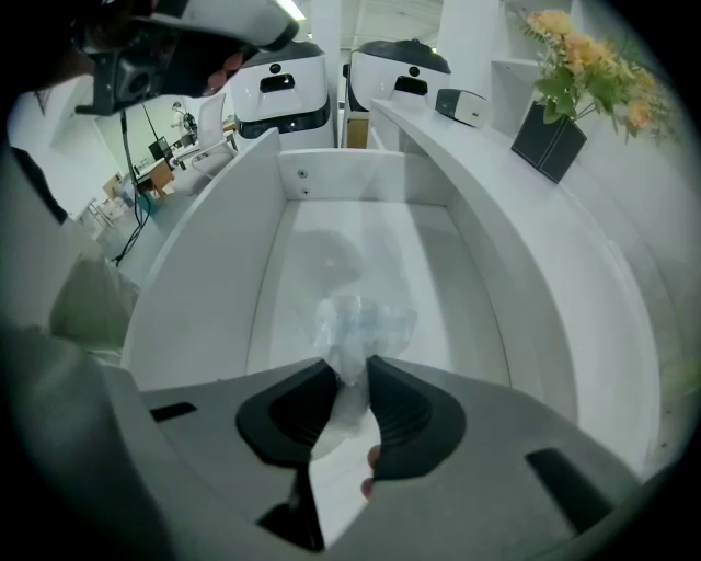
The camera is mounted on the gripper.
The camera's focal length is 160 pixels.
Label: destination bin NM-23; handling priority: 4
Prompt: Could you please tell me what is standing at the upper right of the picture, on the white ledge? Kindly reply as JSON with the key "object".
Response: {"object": "a dark planter holding orange flowers and green leaves"}

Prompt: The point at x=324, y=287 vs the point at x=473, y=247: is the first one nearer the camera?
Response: Yes.

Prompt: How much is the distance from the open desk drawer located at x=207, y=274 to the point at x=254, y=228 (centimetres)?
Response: roughly 9 cm

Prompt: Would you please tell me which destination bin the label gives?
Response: Bin NM-23

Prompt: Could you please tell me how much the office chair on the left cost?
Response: I'm sorry, but the photo can't show what the chair cost.

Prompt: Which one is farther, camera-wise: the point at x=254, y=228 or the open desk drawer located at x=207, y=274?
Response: The point at x=254, y=228 is the farther one.

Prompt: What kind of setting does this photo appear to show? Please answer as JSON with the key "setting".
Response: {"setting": "a bright indoor room that looks like an office or workspace"}

